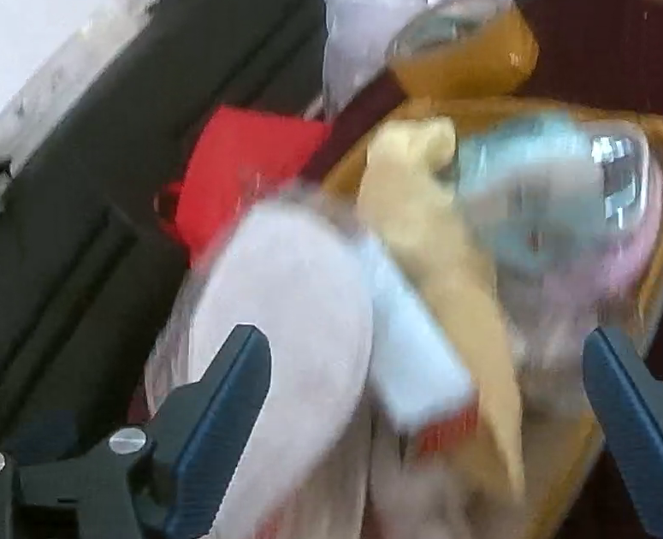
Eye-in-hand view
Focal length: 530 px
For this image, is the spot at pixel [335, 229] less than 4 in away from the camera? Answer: No.
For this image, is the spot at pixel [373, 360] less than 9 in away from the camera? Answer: Yes.
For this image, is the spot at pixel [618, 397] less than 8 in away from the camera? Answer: Yes.
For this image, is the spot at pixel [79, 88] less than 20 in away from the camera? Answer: No.
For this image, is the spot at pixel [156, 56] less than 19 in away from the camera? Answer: No.
